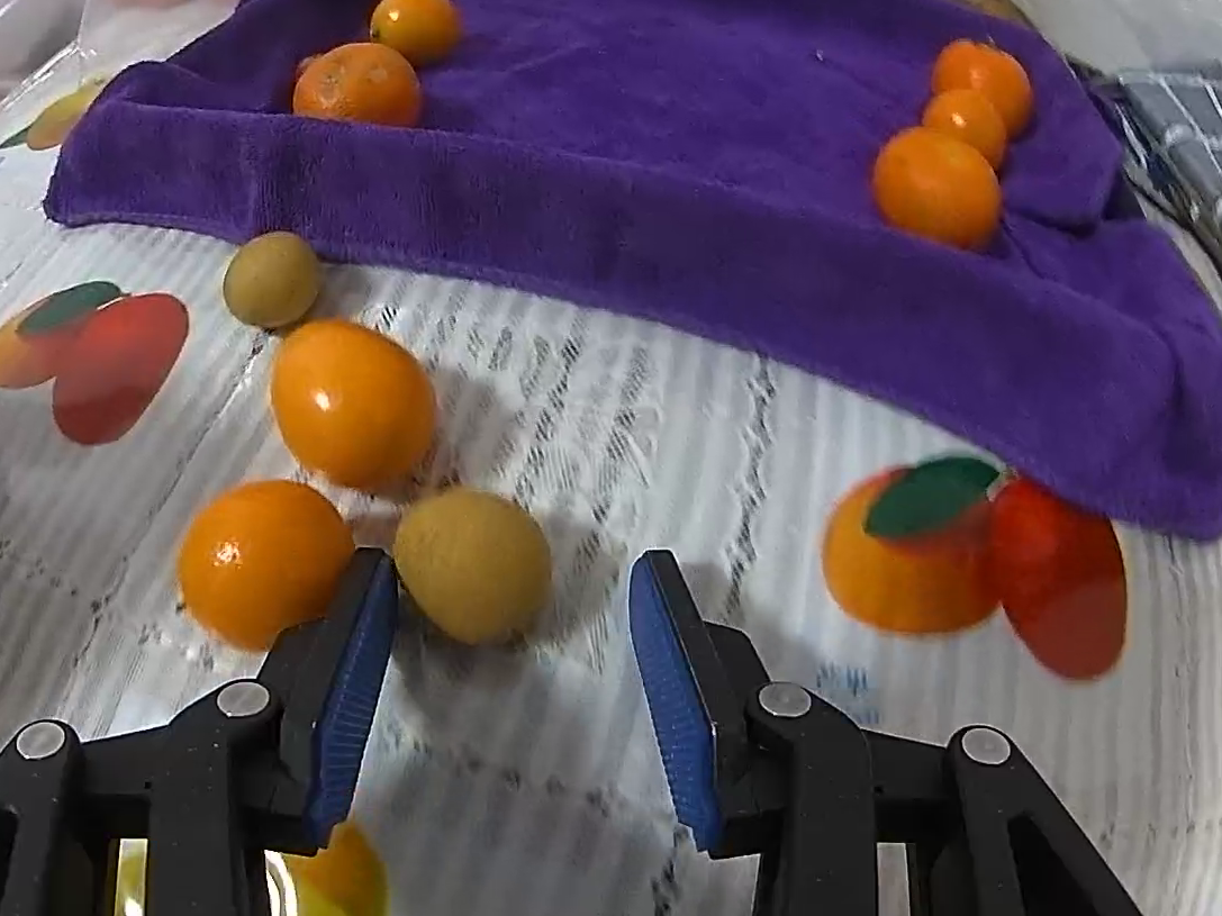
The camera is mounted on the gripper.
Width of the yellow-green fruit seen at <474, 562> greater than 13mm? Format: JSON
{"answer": true}

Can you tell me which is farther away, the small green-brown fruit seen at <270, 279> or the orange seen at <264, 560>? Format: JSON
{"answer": "small green-brown fruit"}

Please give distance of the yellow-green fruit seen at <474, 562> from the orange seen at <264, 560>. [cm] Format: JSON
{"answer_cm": 3.4}

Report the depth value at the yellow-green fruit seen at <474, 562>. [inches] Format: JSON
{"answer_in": 4.3}

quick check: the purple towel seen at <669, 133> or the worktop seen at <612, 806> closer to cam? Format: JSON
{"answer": "worktop"}

